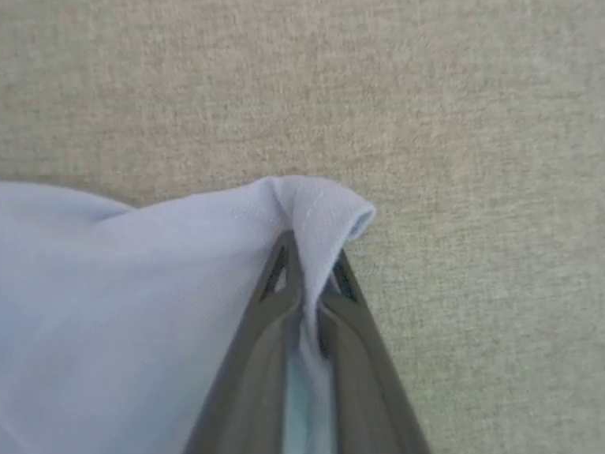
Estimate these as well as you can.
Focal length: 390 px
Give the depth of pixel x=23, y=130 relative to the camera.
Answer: I'd estimate 102 mm.
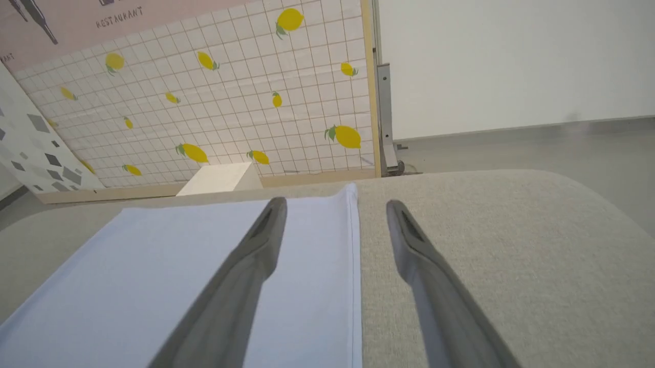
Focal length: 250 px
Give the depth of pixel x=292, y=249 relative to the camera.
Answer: I'd estimate 290 mm.
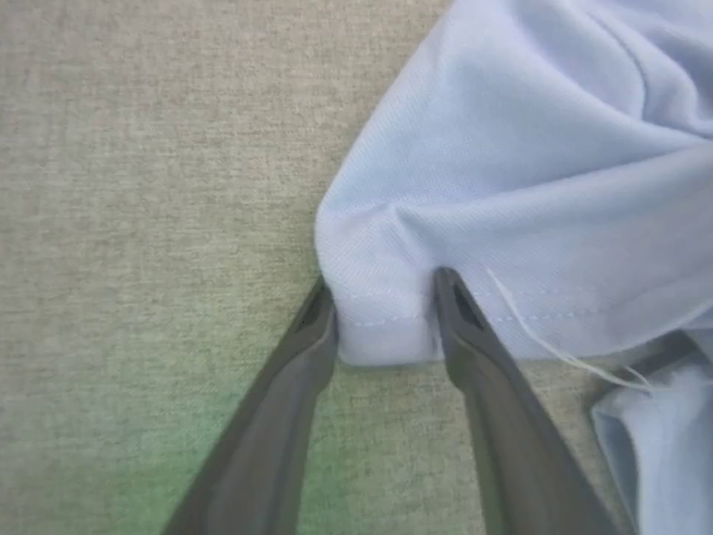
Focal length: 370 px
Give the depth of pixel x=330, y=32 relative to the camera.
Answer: I'd estimate 105 mm.
